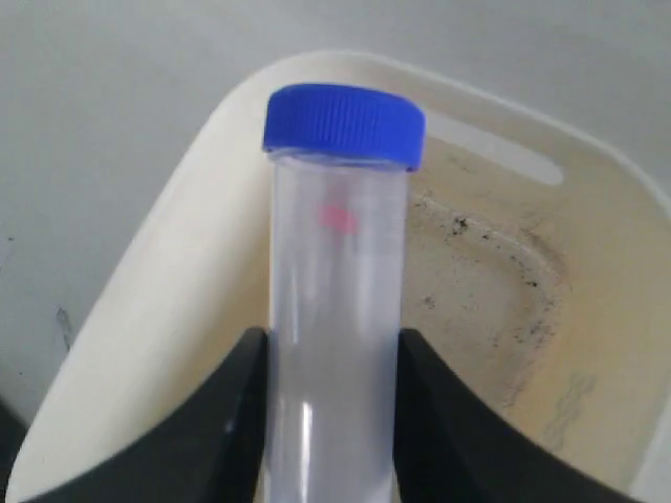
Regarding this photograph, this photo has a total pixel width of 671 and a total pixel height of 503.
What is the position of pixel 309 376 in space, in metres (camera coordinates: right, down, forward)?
(-0.004, 0.027, 0.094)

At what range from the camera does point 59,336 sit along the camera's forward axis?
0.369 metres

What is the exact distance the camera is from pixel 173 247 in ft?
0.708

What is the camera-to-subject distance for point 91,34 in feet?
1.358

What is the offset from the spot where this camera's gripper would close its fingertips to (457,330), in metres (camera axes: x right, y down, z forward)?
(0.072, 0.027, 0.179)

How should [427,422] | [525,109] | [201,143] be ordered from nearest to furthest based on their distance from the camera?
1. [427,422]
2. [201,143]
3. [525,109]

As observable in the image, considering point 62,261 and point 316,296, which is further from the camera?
point 62,261

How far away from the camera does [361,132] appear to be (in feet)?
0.298

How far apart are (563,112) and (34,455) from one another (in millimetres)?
317

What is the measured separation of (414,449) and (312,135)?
2.07 inches

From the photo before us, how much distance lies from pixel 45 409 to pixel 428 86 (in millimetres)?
190

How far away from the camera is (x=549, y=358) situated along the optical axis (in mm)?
283

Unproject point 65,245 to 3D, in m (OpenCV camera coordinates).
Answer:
(-0.197, 0.012, 0.382)

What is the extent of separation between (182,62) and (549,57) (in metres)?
0.255

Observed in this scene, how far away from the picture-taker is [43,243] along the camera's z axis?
1.270 feet

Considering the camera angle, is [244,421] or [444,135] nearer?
[244,421]

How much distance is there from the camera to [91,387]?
209 millimetres

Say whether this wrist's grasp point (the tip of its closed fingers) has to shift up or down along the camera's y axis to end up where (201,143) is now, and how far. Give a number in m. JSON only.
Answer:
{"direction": "up", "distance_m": 0.066}

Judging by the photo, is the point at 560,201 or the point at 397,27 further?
the point at 397,27

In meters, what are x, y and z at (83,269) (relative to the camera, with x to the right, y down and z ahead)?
(-0.180, 0.030, 0.374)

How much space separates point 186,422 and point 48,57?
1.431 feet

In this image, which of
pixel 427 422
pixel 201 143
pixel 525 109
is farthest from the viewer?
pixel 525 109

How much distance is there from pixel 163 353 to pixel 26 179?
0.247m

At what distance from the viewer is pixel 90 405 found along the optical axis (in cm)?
21.1

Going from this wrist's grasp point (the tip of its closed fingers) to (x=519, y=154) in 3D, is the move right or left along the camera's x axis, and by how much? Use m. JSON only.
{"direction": "right", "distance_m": 0.074}

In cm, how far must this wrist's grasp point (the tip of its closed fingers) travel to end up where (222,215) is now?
12.9

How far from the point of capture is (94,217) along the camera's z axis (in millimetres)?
380
